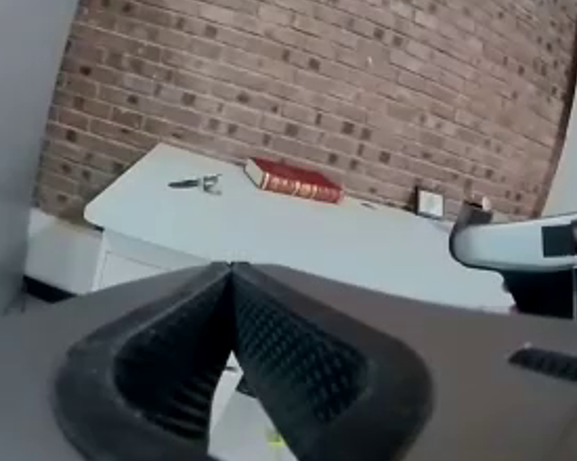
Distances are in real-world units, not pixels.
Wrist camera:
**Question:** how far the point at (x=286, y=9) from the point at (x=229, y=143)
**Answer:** ~48.2 cm.

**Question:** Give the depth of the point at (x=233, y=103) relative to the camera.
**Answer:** ~93.2 cm.

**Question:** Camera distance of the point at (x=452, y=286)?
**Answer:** ~68.7 cm.

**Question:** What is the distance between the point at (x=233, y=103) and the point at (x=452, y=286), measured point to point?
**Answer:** ~77.0 cm.

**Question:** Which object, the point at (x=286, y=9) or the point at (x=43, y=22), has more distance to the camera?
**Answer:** The point at (x=286, y=9).

